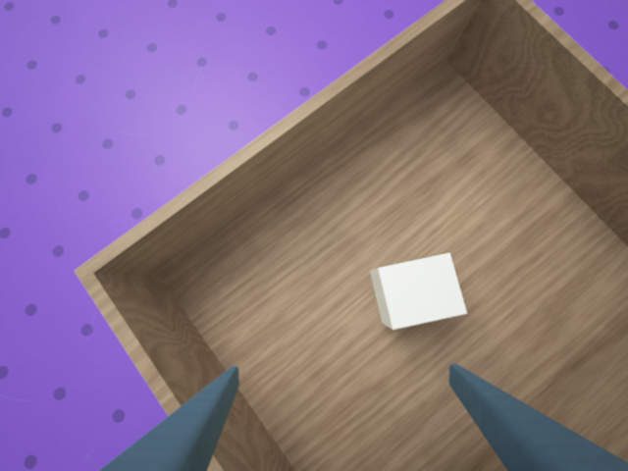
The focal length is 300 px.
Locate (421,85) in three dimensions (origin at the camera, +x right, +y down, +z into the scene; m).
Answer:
(0.078, -0.109, 0.218)

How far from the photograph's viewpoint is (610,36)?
0.226 meters

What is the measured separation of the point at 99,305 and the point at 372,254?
0.497ft

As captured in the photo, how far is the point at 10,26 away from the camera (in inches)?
9.23

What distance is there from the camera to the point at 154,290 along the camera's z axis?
0.178 m

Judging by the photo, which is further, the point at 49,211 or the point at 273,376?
the point at 49,211

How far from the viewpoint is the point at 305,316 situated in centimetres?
19.3

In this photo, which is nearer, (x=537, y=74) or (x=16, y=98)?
(x=537, y=74)

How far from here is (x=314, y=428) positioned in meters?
0.182

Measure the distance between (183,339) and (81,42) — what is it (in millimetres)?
241

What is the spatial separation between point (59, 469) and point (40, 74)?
274mm

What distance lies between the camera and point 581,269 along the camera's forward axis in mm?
196

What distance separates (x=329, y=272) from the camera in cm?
19.7

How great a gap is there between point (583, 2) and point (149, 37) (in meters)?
0.336

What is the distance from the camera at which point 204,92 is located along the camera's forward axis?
22.3cm

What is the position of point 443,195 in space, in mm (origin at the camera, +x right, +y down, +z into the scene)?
(88, -27, 205)

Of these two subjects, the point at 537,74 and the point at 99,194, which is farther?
the point at 99,194
